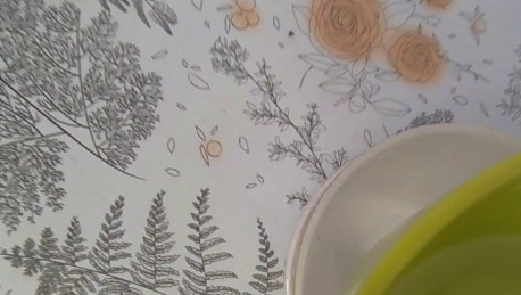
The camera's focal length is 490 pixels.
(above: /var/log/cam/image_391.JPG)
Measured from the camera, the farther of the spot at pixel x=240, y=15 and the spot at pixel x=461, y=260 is the spot at pixel x=240, y=15.
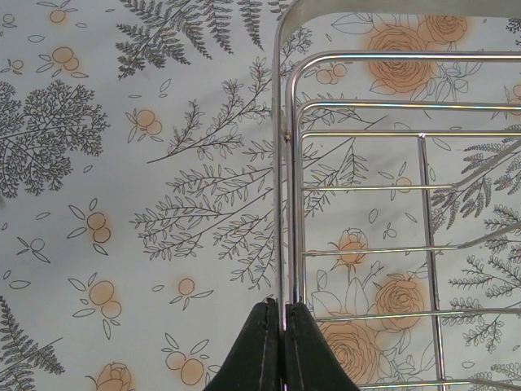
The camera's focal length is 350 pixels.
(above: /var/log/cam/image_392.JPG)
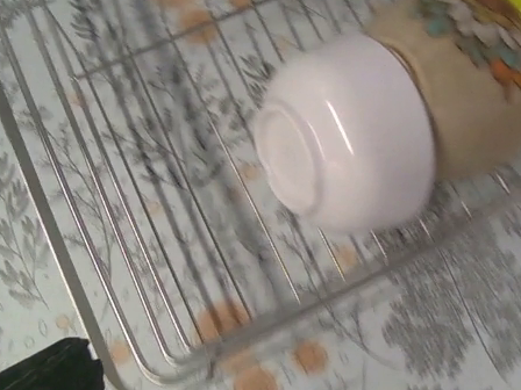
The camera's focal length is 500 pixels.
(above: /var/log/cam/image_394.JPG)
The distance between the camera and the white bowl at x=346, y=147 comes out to 0.227 metres.
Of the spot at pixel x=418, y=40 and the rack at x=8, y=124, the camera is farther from the rack at x=8, y=124.
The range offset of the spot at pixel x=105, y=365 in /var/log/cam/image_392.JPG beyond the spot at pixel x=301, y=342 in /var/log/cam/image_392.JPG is 0.109 metres.
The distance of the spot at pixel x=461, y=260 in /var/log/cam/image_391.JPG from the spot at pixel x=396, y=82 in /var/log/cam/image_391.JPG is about 0.137 metres.
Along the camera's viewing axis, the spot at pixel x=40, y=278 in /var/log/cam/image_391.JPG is 0.213 metres out.
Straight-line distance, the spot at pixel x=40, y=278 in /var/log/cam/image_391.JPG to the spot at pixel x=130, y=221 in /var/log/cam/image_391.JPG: 0.044 metres.
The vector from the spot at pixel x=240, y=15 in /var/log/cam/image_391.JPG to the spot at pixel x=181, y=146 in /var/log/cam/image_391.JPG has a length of 0.069 metres.
